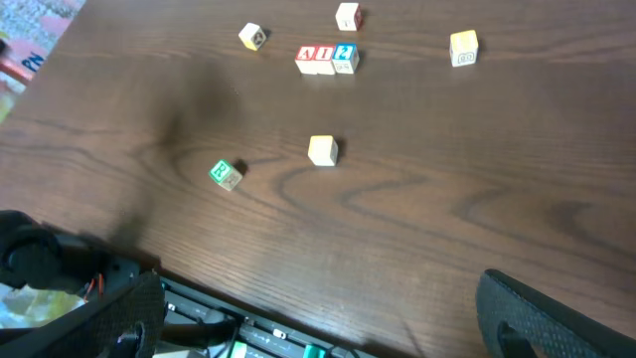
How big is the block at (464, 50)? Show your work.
Physical size ≈ 4.1 cm
Edges: (464, 32), (464, 65)
Size in pixels = 65 − 32 = 33 px
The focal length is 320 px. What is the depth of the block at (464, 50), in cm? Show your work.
Distance from the camera = focal length × physical size / size in pixels = 320 × 4.1 / 33 = 39.8 cm
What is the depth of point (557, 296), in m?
0.305
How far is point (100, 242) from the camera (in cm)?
52.2
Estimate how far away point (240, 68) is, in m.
0.576
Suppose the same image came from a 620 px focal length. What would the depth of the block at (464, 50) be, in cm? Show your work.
Distance from the camera = focal length × physical size / size in pixels = 620 × 4.1 / 33 = 77.0 cm
